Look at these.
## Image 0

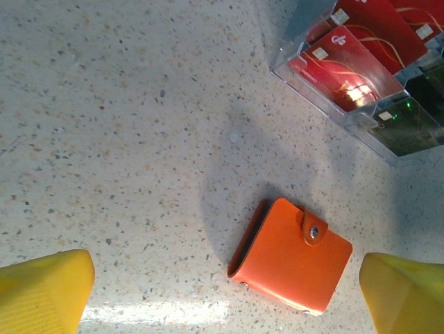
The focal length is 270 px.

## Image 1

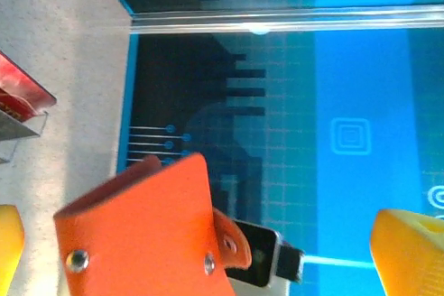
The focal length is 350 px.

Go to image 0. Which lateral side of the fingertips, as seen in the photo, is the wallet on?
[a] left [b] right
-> [b]
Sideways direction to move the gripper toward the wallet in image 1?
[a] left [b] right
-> [a]
